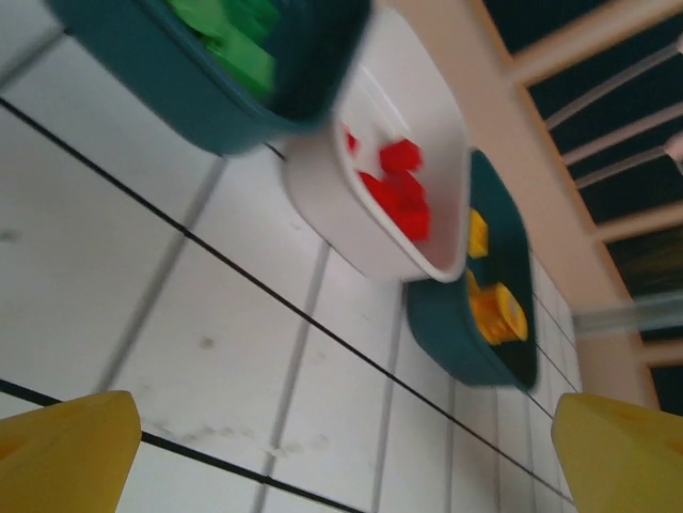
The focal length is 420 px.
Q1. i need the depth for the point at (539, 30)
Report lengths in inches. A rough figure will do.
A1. 19in, roughly.

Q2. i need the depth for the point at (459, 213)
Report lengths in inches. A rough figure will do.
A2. 15in, roughly.

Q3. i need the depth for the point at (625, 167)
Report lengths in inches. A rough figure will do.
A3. 24in, roughly.

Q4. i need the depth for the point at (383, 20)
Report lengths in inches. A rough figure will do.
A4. 15in, roughly.

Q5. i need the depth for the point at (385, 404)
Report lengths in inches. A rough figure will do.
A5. 13in, roughly.

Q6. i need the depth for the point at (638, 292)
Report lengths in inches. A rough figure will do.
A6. 32in, roughly.

